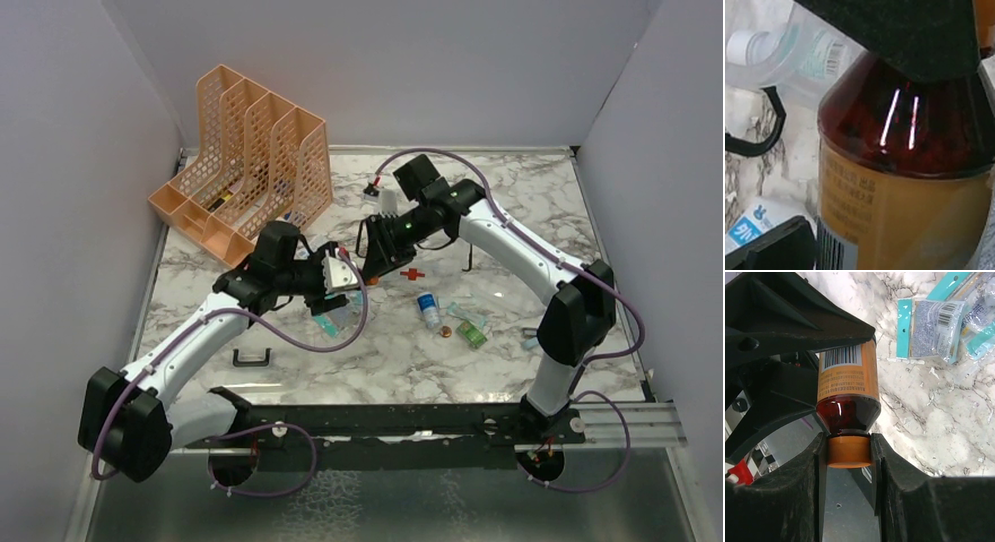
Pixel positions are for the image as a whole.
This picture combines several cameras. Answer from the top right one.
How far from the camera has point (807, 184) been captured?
33.9 cm

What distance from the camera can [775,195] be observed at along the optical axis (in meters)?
0.349

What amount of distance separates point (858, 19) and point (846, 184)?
0.037 m

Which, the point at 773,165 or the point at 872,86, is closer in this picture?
the point at 872,86

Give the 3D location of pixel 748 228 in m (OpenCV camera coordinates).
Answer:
(-0.070, 0.060, 0.331)

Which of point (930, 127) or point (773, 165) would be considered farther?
point (773, 165)

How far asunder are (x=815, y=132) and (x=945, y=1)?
266mm

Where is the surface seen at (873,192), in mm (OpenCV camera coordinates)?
(3, 12, 103)

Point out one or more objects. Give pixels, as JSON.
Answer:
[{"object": "brown glass bottle", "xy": [908, 223]}]

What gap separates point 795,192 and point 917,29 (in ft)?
0.878

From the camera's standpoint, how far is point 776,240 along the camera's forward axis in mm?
124

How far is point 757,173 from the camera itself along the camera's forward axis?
1.175 ft

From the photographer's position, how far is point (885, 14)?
0.277 feet

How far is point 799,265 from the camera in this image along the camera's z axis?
0.442ft

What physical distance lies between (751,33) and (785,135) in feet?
0.225

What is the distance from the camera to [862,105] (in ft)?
0.341

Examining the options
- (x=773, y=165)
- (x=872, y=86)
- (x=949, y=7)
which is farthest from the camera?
(x=773, y=165)

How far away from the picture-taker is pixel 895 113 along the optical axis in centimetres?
10.0
